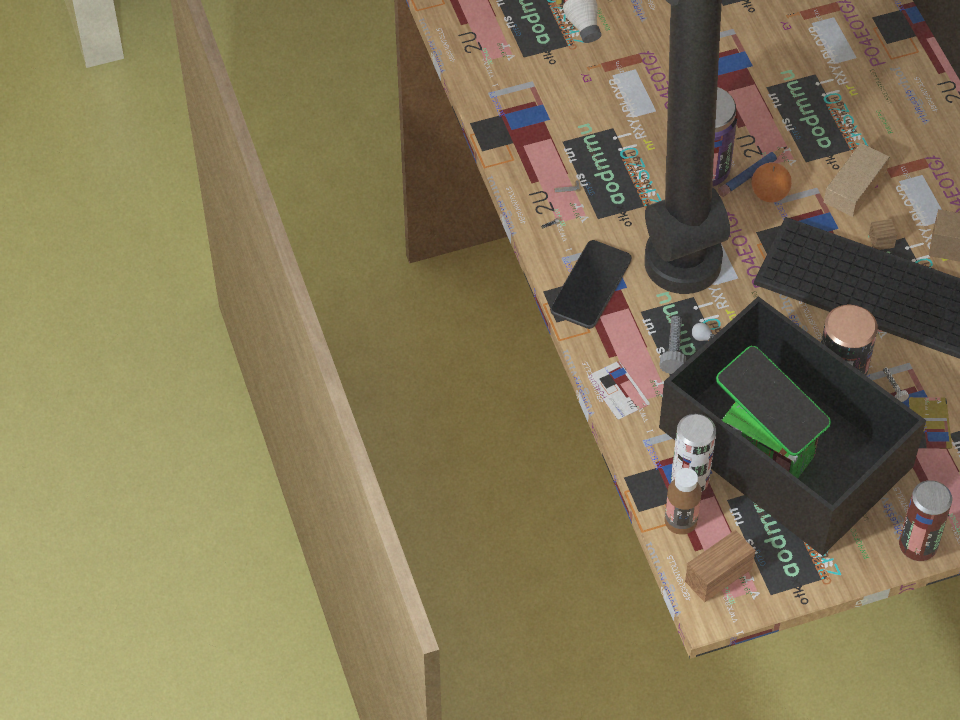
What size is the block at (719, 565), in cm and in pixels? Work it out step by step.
True size ≈ 9.7 cm
Opposite edges: (690, 586), (749, 545)
Apparent size = √((749 − 690)² + (586 − 545)²) = 72 px
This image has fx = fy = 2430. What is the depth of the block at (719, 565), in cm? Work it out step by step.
Distance = focal length × true size / apparent size = 2430 × 9.7 / 72 = 327.4 cm
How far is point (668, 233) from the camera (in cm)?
347.5
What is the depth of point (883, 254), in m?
3.600
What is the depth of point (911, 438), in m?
3.313
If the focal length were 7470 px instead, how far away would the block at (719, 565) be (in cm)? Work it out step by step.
Distance = focal length × true size / apparent size = 7470 × 9.7 / 72 = 1006.4 cm
